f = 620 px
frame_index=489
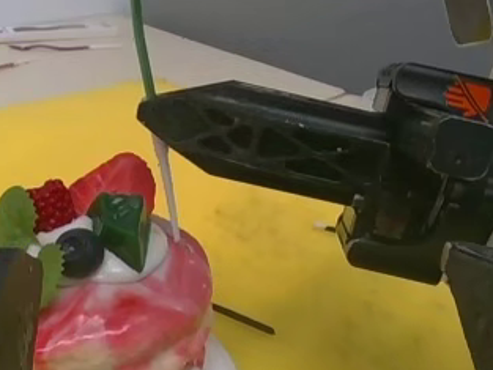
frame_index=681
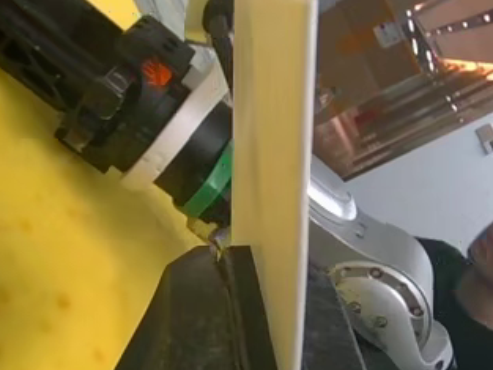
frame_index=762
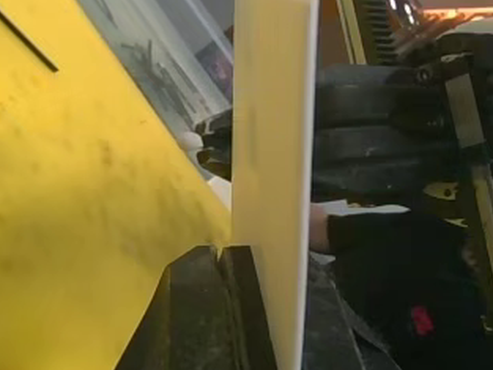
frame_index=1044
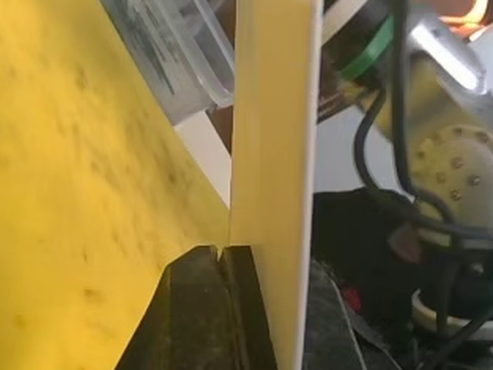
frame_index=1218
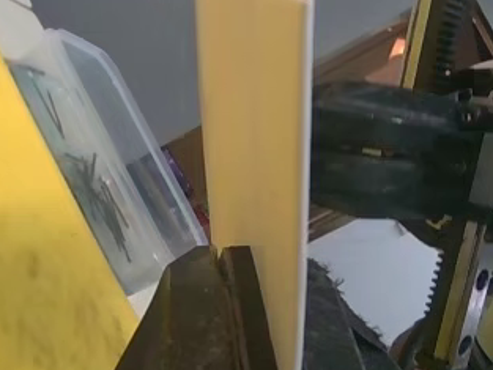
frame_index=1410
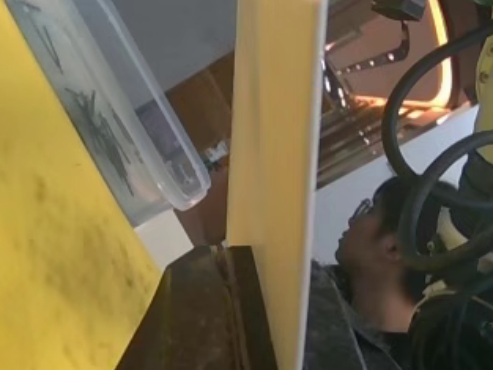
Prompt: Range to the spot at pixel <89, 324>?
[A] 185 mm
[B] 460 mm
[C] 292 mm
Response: C

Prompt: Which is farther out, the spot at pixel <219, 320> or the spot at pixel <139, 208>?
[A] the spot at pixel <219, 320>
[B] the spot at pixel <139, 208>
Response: B

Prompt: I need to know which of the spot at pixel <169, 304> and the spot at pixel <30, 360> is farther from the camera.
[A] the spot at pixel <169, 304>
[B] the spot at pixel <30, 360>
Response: B

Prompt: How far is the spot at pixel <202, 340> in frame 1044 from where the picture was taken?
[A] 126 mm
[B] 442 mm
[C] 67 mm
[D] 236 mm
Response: C

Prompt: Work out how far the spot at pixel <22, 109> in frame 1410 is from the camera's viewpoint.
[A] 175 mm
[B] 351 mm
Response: B

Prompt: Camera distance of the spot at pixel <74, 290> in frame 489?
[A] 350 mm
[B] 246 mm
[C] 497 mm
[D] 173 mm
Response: D

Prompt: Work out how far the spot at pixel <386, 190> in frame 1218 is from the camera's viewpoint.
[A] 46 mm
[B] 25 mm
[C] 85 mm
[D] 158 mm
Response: D

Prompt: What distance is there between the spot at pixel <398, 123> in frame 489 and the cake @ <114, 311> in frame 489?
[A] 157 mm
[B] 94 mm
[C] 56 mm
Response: B

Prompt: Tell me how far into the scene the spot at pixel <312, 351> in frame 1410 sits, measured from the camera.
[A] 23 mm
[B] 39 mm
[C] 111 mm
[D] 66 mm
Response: D

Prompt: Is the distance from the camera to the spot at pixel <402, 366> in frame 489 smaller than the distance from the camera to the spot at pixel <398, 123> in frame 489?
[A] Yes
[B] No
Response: B

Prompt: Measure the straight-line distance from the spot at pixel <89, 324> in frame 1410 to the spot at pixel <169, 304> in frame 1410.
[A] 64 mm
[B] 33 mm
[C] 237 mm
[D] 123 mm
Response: C

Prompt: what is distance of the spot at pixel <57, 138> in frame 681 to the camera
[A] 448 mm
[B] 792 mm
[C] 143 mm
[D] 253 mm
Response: D

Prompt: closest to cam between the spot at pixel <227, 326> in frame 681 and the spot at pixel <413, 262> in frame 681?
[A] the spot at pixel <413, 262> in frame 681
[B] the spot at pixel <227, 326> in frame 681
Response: B

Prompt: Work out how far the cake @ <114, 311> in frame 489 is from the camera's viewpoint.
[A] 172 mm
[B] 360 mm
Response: A

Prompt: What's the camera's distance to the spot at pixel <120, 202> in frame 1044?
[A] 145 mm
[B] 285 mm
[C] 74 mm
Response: B

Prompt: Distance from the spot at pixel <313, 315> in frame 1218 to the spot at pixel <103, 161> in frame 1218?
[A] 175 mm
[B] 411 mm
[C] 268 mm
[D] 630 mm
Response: B

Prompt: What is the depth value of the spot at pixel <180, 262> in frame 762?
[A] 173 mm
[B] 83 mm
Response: B

